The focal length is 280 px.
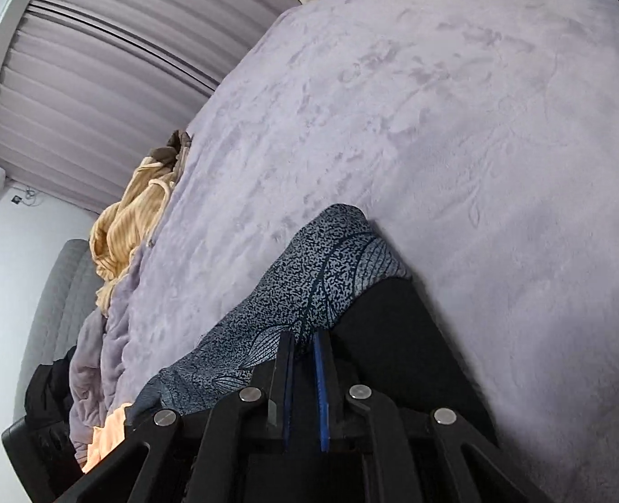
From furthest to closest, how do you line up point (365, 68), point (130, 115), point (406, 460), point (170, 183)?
point (130, 115) → point (170, 183) → point (365, 68) → point (406, 460)

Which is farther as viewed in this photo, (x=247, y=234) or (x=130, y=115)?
(x=130, y=115)

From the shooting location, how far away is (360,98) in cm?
18.8

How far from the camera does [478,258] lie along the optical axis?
9.1 cm

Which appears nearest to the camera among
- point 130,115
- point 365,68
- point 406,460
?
point 406,460

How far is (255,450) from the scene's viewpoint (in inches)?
2.32

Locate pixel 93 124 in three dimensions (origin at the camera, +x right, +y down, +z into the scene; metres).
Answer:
(-1.360, -0.842, 1.241)

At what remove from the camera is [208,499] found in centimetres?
3.5

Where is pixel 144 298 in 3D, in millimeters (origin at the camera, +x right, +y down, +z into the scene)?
(-357, 97, 520)

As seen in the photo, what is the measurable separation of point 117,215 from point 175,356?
0.77 m

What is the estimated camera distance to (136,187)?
81.7 centimetres

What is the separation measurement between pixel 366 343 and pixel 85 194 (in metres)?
2.30

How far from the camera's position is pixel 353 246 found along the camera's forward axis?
0.12m

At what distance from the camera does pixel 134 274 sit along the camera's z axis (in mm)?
699

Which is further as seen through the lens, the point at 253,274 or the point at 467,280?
the point at 253,274

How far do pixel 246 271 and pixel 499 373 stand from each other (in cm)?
18.7

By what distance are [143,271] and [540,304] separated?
771mm

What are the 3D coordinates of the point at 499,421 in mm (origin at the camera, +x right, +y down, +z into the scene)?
(63, 54, 62)

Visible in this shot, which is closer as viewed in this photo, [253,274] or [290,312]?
[290,312]

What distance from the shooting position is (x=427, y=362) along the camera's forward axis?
0.09 metres

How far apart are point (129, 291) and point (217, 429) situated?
81.0cm

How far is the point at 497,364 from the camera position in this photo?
72mm

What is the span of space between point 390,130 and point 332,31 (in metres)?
0.31
